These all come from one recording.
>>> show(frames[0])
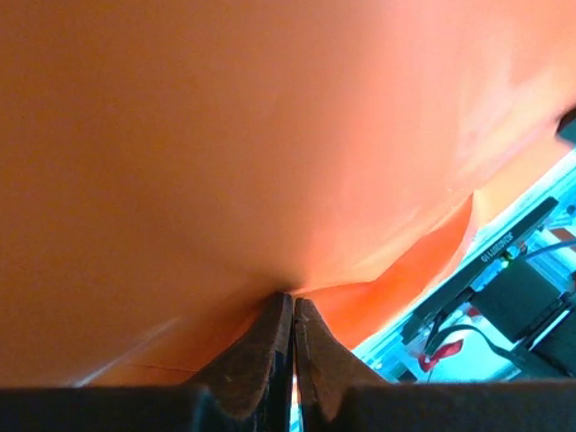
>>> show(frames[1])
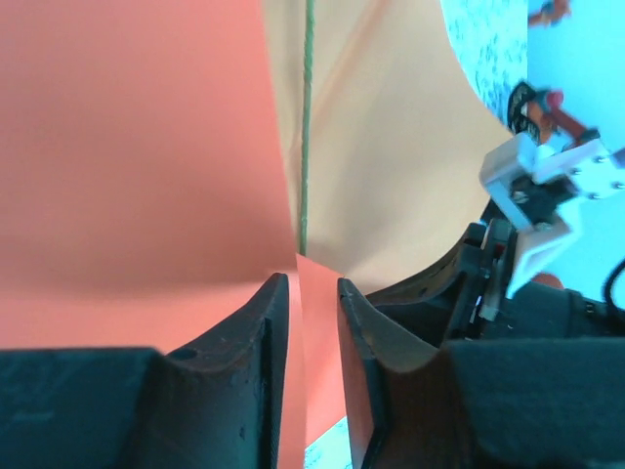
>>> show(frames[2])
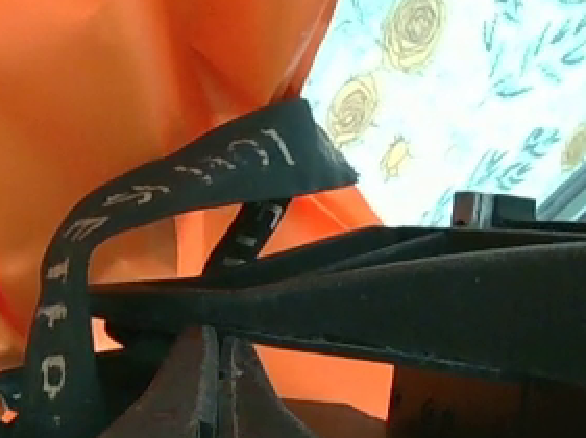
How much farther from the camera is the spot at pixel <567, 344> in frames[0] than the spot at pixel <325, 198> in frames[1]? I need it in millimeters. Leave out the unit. 73
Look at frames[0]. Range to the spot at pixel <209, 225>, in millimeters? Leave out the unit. 100
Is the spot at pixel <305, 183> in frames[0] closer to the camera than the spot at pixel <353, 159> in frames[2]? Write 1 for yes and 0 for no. 1
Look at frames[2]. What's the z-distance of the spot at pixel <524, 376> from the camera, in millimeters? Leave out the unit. 123
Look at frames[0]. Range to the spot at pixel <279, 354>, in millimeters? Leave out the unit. 96
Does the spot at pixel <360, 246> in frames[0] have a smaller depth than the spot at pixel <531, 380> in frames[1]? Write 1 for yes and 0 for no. 0
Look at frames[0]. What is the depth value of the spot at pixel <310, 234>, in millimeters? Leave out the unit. 127
